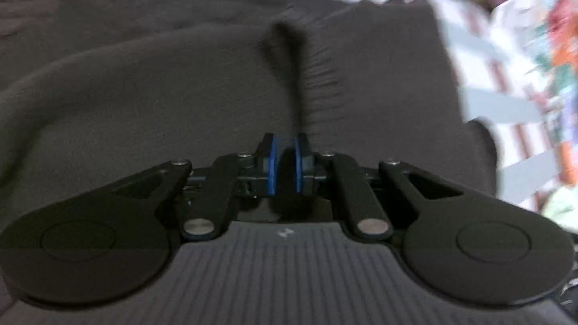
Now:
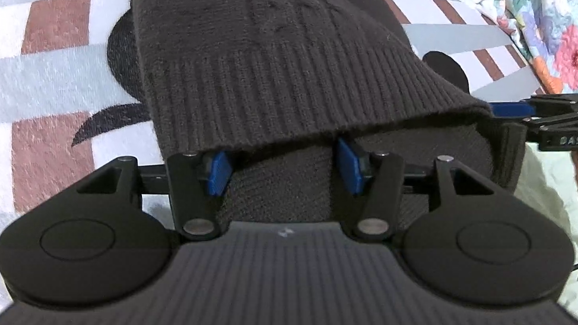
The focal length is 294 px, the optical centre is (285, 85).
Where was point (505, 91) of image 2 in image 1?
[528, 171]
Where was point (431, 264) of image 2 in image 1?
on the gripper
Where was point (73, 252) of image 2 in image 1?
on the gripper
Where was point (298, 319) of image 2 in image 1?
on the gripper
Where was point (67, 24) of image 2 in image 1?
out of view
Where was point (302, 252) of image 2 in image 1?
on the gripper
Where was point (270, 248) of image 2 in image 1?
on the gripper
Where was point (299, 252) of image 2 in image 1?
on the gripper
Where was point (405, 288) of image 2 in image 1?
on the gripper
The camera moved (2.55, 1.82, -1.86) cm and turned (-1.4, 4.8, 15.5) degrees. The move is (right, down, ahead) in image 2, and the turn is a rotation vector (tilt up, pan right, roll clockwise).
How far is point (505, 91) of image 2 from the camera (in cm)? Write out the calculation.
Match in image 1: (528, 171)
Lens distortion: too large to triangulate
Estimated depth ≈ 48.6 cm
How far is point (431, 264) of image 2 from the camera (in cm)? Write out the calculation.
Match in image 1: it moves with the camera, so can't triangulate
Estimated depth ≈ 4.6 cm
